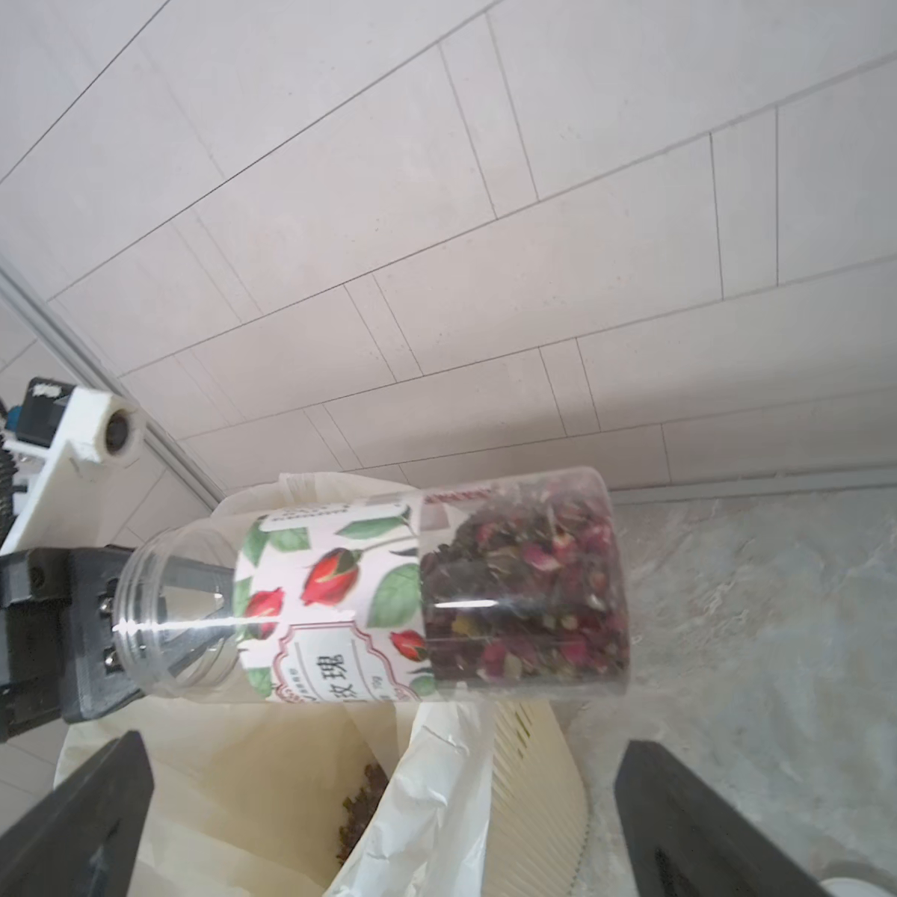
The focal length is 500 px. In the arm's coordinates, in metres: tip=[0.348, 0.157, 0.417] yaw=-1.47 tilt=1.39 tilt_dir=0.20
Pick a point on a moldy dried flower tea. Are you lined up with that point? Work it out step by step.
Moldy dried flower tea: pixel (525, 597)
Going straight down, the gripper lands: below the image
Gap right in the image ≈ 0.029 m
Gap up in the image ≈ 0.041 m
Image right, in the arm's axes = (cos(yaw), sin(yaw)) = (cos(-1.47), sin(-1.47)) = (0.101, -0.995)
Image up, in the arm's axes = (-sin(yaw), cos(yaw)) = (0.995, 0.101)
Move = gap right × image right + gap up × image up = 0.029 × (0.101, -0.995) + 0.041 × (0.995, 0.101) = (0.044, -0.025) m
Target = tip + move = (0.348, 0.157) + (0.044, -0.025) = (0.392, 0.132) m
Distance to move = √(0.044² + (-0.025)²) = 0.051 m
Lined up (within 0.02 m)? 0.051 ≥ 0.02, so no
